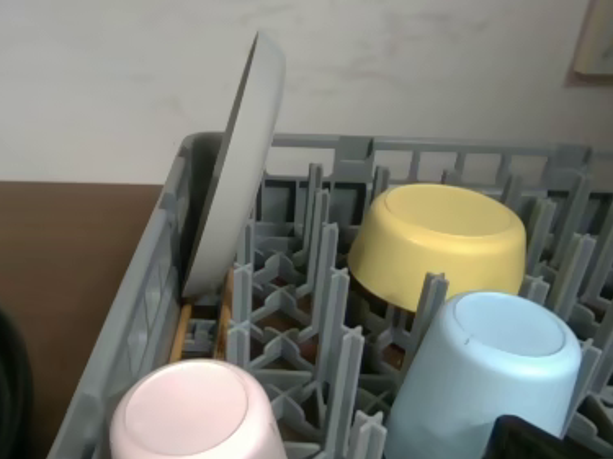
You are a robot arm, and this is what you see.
Input: Which is closer: the pink cup at pixel (203, 445), the surface at (48, 206)? Tell me briefly.
Output: Closer: the pink cup at pixel (203, 445)
Input: Estimate how far from the lens the surface at (344, 425) is. In centimetres, please. Tell me briefly.
Output: Estimated at 27.2 centimetres.
Input: Is the surface at (568, 343) or is the surface at (496, 446) the farther one from the camera? Tell me briefly.
Output: The surface at (568, 343) is further away.
Input: how far the pink cup at pixel (203, 445) from the surface at (568, 343)
In centimetres, please. Tell me briefly.
Output: Looks like 15.3 centimetres.
Input: What's the distance to the surface at (214, 438) from the camera position (centimetres)? Tell me briefly.
Output: The surface at (214, 438) sits about 17.3 centimetres away.
